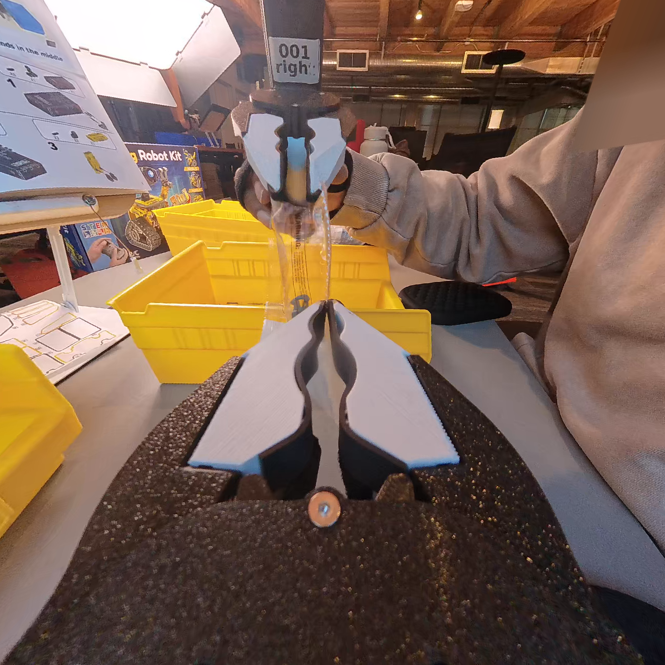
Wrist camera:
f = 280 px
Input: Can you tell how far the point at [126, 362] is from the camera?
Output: Roughly 0.329 metres.
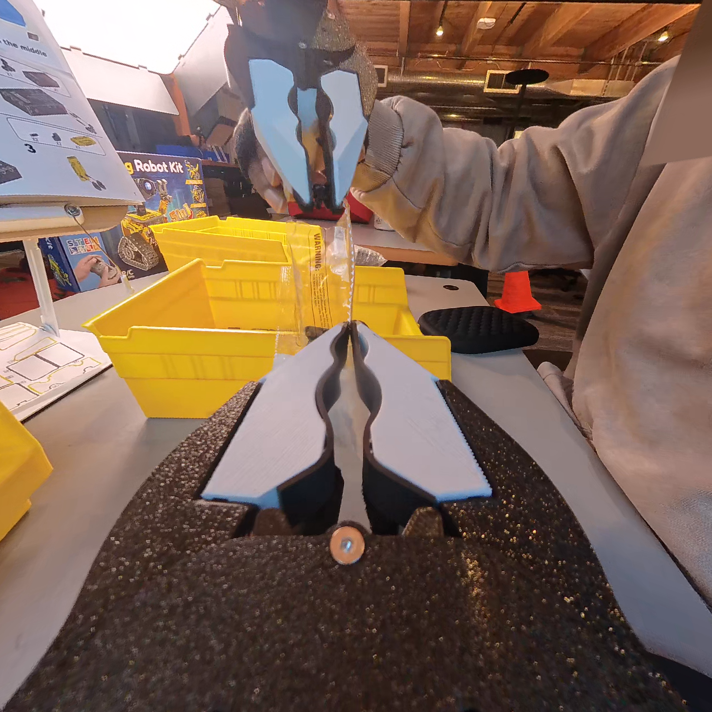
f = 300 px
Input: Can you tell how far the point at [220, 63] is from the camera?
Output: Roughly 0.531 metres.
